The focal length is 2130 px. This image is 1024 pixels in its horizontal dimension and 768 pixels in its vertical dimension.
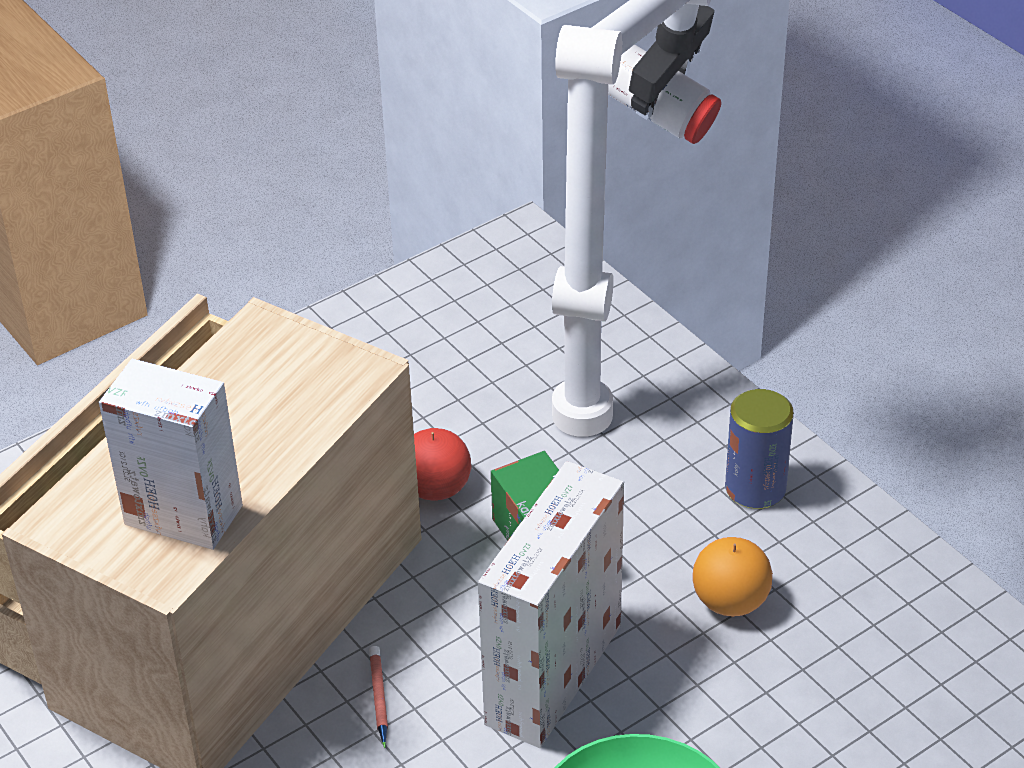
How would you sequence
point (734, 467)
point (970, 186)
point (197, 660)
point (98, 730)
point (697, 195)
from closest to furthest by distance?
point (197, 660) < point (98, 730) < point (734, 467) < point (697, 195) < point (970, 186)

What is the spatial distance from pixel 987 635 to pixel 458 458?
0.577m

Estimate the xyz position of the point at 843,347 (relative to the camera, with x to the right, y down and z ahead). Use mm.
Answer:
(579, -64, 3710)

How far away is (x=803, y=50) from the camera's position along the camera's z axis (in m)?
4.381

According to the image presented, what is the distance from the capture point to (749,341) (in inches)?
143.19

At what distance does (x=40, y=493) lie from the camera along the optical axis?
203.8 cm

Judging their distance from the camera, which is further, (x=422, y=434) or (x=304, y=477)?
(x=422, y=434)

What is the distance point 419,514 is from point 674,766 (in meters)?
0.409

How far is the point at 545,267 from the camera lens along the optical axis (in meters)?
2.587

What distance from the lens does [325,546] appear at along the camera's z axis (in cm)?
207.0

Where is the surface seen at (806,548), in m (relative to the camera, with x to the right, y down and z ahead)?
(0.310, 0.173, 2.240)

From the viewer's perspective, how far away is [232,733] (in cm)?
203.7

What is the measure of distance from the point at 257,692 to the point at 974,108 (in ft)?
8.537

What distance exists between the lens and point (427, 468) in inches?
88.69

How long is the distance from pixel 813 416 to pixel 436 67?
902mm

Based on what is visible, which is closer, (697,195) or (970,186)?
(697,195)

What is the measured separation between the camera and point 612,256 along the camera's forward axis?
3278mm
